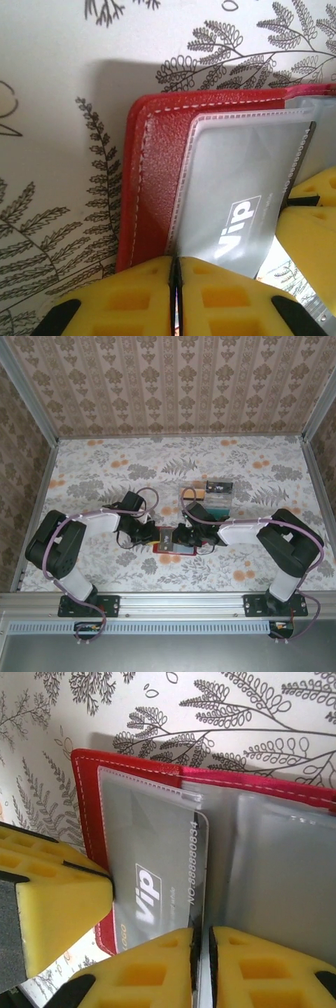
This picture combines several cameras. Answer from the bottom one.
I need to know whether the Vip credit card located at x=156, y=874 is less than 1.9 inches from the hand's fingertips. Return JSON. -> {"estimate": true}
